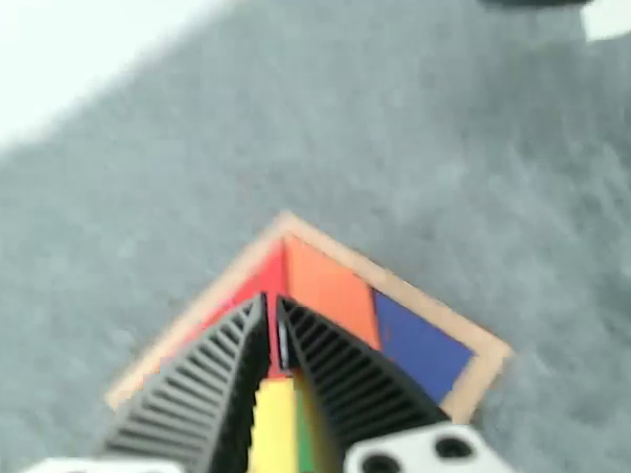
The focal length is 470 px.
Distance from camera to the surface at (569,30) minus distance to the surface at (122,375): what is it?
Roughly 6.5 centimetres.
Straight-line distance, the surface at (555,254) to the surface at (122,375)?
Roughly 20.0 centimetres.
camera to the surface at (587,308) distance pls
Roughly 18.8 centimetres.
Work out how far the surface at (118,448) is from the camera's viewpoint.
Roughly 7.7 centimetres.
what depth is the surface at (62,262) at
Roughly 26.7 centimetres.
What distance separates the surface at (62,262) from the surface at (569,30)?
Roughly 32.3 centimetres.
Depth-wise, the surface at (555,254) or the surface at (111,269): which comes first?
The surface at (555,254).
